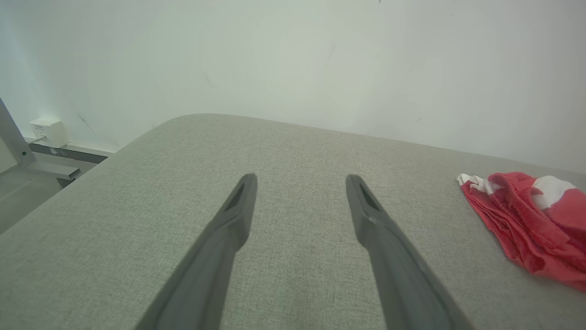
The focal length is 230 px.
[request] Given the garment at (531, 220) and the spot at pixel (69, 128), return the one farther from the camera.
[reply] the spot at pixel (69, 128)
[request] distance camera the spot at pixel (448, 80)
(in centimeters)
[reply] approximately 53.2cm
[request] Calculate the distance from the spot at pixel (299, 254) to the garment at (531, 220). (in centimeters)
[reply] approximately 23.7cm
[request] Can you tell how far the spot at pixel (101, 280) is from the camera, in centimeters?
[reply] approximately 17.0cm
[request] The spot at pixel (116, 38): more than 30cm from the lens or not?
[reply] yes
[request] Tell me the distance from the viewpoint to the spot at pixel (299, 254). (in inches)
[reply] approximately 7.9in
